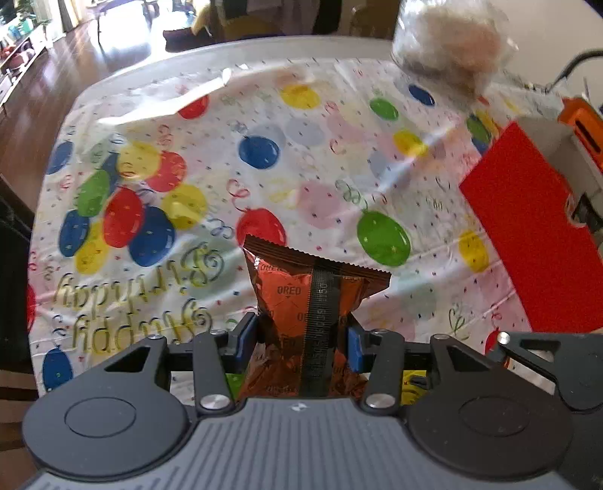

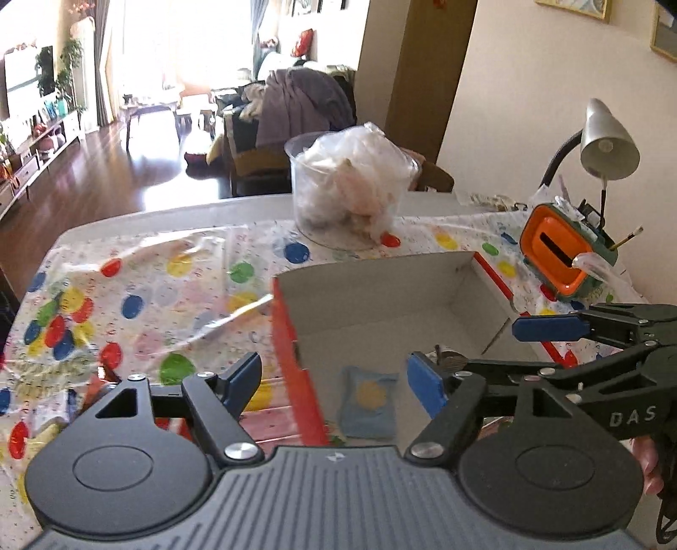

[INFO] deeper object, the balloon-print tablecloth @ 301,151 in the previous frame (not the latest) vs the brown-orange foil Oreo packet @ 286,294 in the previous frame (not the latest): balloon-print tablecloth
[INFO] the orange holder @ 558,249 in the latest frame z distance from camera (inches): 20.2
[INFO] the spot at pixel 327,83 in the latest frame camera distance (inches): 65.7
